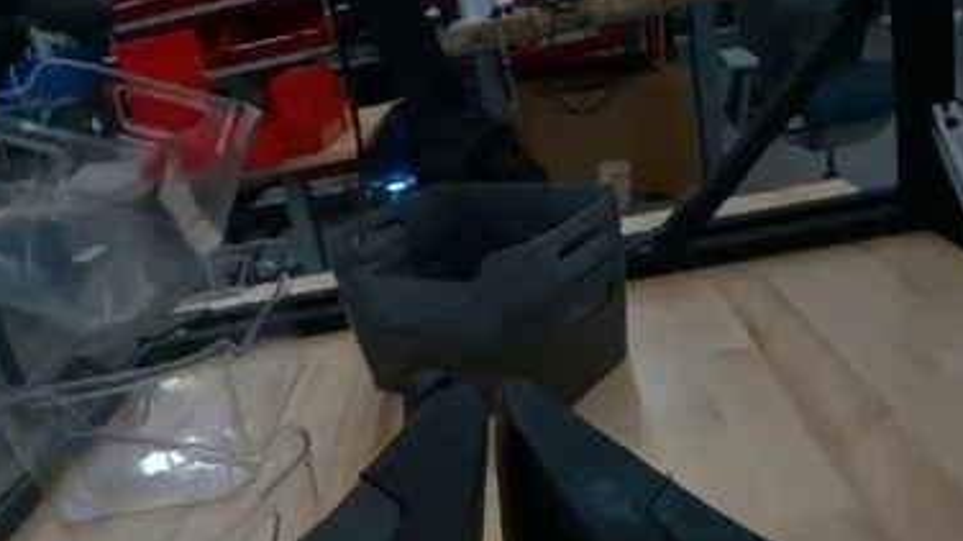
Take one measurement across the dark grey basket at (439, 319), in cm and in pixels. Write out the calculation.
Actual size ≈ 20.5 cm
Opposite edges: (341, 293), (623, 293)
Size in the image = 623 - 341 = 282 px
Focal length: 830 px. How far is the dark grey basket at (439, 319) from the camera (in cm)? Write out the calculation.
Distance = focal length · actual size / size in the image = 830 · 20.5 / 282 = 60.3 cm
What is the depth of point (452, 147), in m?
0.699
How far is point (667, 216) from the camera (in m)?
0.840
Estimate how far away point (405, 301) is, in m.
0.574
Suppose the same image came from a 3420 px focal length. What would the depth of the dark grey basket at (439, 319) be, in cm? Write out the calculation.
Distance = focal length · actual size / size in the image = 3420 · 20.5 / 282 = 248.6 cm
